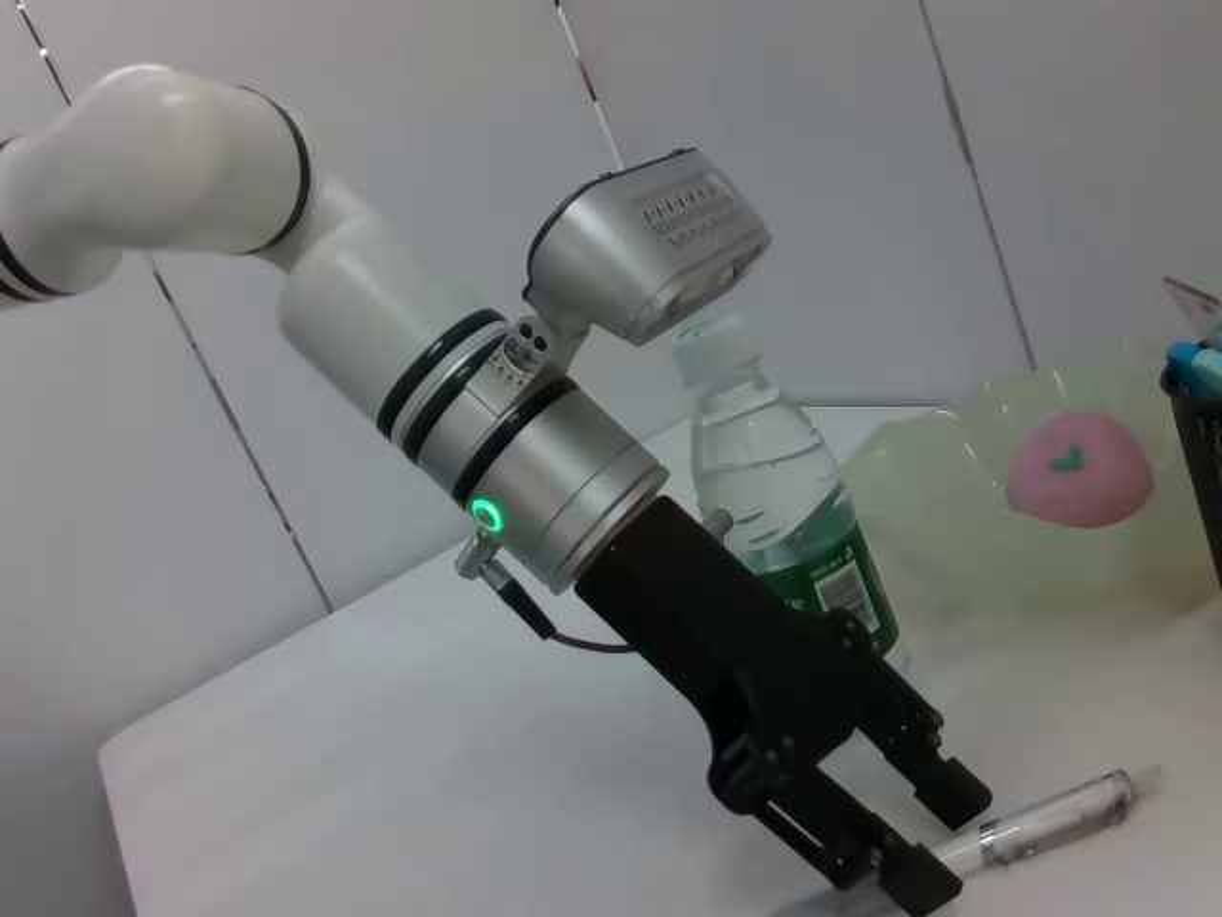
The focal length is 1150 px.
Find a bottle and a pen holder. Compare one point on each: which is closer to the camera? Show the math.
Bottle: at (766, 469), depth ≈ 45.9 cm
Pen holder: at (1194, 440), depth ≈ 40.0 cm
Comparison: 40.0 < 45.9
Closer: pen holder
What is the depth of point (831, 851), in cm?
35.6
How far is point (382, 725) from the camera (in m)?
0.689
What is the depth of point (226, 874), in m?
0.587
